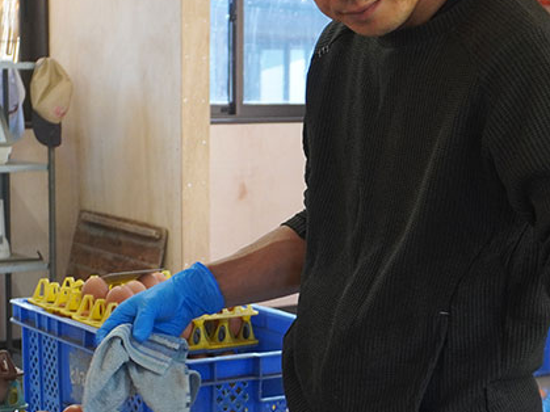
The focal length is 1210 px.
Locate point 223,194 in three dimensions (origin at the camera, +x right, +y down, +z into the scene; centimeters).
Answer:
(-27, -6, 649)

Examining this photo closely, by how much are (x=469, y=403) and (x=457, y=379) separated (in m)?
0.04

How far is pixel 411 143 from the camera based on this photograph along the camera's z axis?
64.6 inches

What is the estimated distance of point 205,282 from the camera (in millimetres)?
2022

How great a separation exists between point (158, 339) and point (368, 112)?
0.51 m

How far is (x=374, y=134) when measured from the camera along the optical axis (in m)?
1.72

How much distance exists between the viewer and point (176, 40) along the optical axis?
5.03m

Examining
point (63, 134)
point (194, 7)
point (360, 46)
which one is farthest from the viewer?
point (63, 134)

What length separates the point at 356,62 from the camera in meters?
1.84

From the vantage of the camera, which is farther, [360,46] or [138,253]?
[138,253]

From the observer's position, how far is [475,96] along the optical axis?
5.08 ft

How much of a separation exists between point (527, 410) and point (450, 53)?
50 centimetres

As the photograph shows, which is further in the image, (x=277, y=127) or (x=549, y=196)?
(x=277, y=127)

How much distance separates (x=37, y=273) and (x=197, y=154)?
1.48 m

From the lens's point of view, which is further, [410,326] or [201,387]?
[201,387]

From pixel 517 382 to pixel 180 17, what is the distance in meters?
3.57

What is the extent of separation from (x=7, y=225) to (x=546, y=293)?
4.77 metres

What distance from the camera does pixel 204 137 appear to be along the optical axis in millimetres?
5127

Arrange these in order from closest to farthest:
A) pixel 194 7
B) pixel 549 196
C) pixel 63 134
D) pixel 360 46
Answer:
pixel 549 196, pixel 360 46, pixel 194 7, pixel 63 134

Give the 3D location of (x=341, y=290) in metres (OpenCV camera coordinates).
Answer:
(0.10, 0.12, 1.74)

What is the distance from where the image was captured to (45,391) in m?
2.56

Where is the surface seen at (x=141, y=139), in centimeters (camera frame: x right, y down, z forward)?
(-59, -29, 540)

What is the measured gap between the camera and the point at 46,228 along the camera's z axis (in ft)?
20.1
